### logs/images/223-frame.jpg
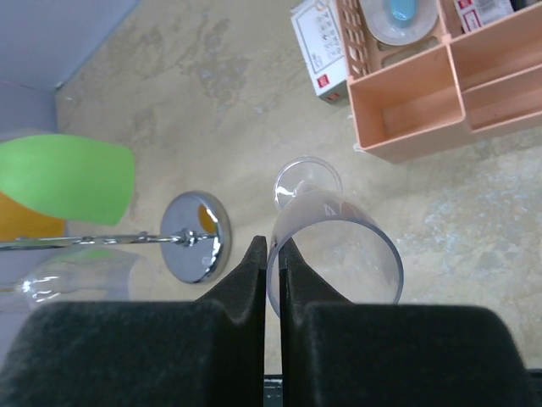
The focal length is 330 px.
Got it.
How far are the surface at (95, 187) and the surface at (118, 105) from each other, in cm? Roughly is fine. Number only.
47
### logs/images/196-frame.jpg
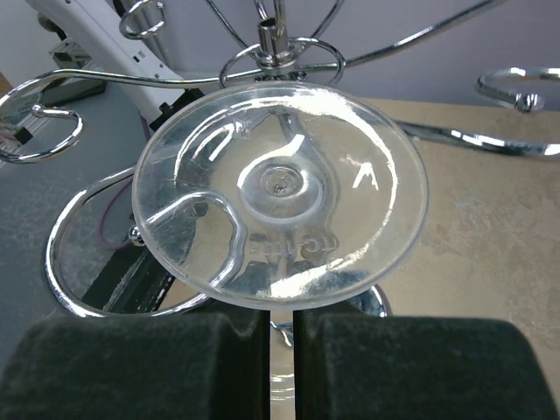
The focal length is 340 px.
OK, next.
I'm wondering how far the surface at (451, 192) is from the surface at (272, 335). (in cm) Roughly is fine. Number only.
48
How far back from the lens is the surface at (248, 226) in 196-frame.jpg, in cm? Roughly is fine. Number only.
8
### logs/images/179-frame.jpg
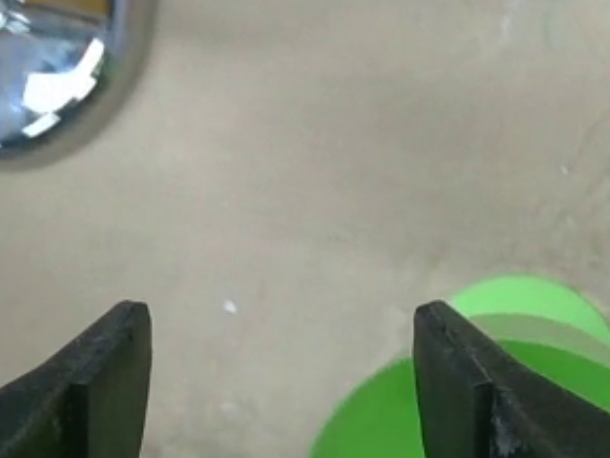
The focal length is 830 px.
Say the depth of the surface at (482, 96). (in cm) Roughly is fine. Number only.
32
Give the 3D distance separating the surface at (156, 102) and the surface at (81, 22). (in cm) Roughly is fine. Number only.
4
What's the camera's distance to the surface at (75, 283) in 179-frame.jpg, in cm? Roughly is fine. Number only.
37
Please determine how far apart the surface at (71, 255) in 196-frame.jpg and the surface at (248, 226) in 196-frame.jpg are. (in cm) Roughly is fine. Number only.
56
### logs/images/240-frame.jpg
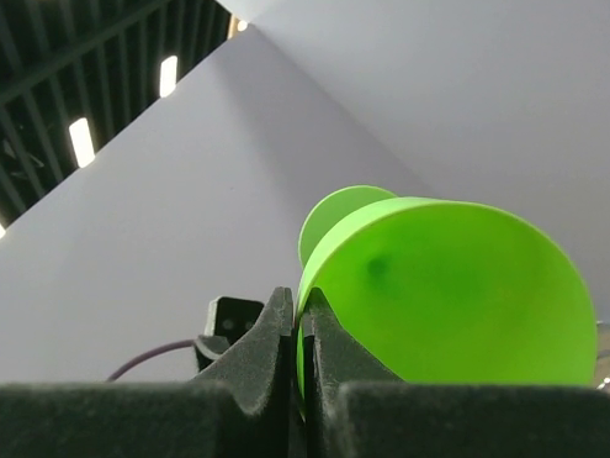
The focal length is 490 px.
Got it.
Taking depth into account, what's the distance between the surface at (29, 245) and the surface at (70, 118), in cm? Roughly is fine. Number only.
222
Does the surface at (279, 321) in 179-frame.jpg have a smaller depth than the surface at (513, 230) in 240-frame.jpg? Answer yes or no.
no
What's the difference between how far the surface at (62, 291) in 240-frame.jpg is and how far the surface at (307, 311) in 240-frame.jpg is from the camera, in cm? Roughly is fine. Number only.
66
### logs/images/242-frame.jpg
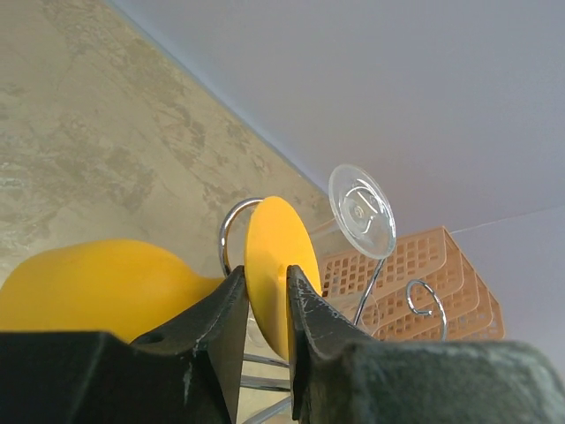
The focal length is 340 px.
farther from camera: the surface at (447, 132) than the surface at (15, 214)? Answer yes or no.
yes
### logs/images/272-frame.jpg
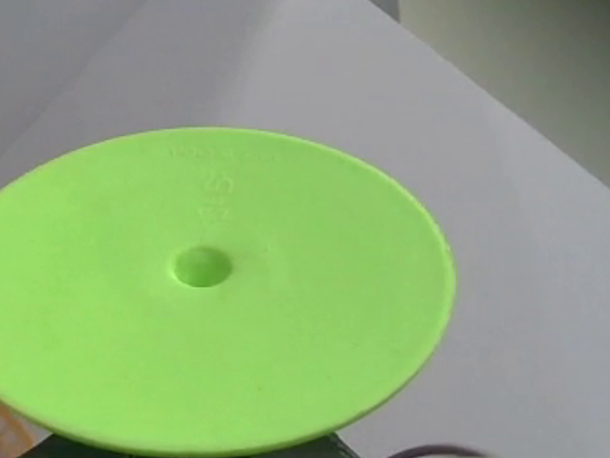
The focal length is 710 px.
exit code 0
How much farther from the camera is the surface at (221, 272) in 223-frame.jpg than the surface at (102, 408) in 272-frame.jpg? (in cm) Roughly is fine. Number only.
42
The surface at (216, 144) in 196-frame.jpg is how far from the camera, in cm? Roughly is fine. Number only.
9
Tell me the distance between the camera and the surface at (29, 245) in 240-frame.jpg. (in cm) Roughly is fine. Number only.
79
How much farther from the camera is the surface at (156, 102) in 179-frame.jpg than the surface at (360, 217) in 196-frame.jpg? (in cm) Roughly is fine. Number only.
28
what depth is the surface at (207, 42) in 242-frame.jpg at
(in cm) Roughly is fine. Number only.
61
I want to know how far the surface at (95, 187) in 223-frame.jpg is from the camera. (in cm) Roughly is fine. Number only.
29
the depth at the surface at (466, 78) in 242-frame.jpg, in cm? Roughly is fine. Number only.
59
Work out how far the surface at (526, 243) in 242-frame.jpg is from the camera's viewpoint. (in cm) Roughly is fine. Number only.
83
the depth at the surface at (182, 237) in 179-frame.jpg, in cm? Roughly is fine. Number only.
35
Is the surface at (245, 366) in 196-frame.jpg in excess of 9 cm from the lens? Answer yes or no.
no
